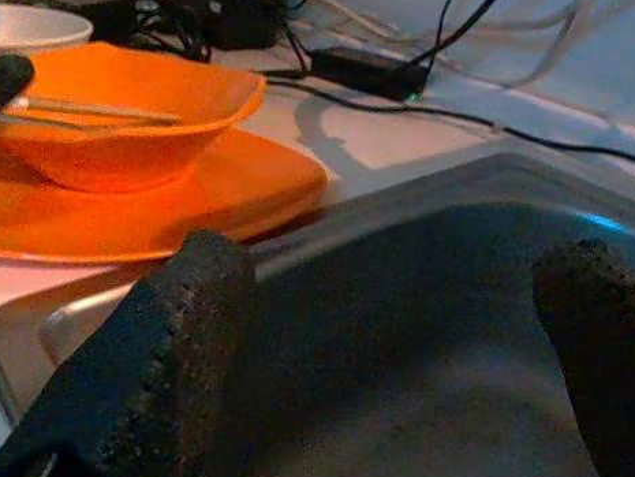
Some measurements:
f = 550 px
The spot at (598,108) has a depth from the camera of 45.6cm.
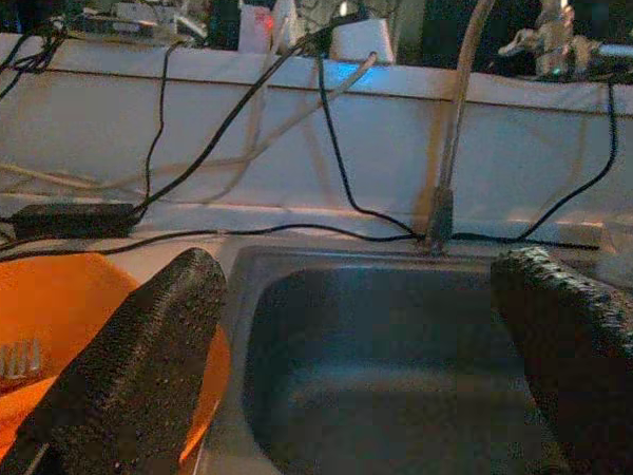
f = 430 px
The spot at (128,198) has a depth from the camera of 56.9cm.
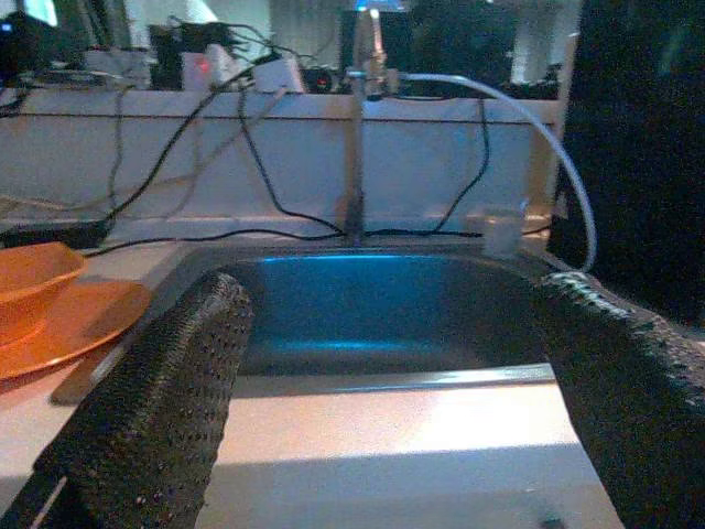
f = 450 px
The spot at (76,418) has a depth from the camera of 6.0cm.
